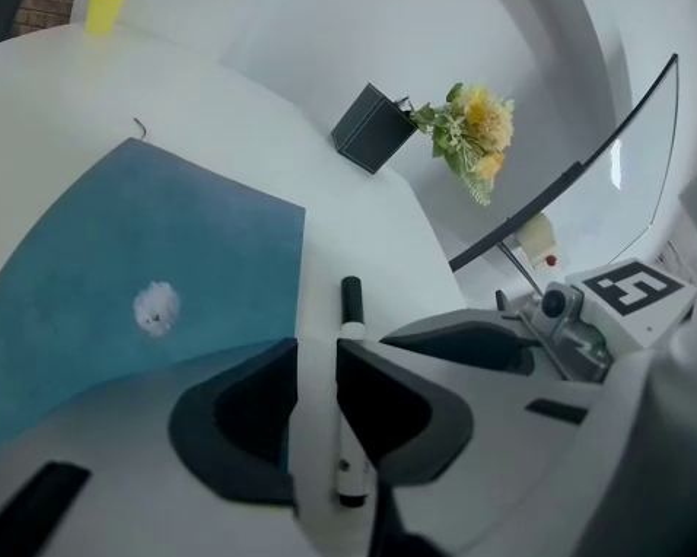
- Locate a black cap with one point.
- column 352, row 301
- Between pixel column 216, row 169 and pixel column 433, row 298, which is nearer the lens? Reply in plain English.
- Pixel column 216, row 169 sits closer.
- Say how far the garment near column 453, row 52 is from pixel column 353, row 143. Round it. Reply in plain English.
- The camera can't see the garment from here.
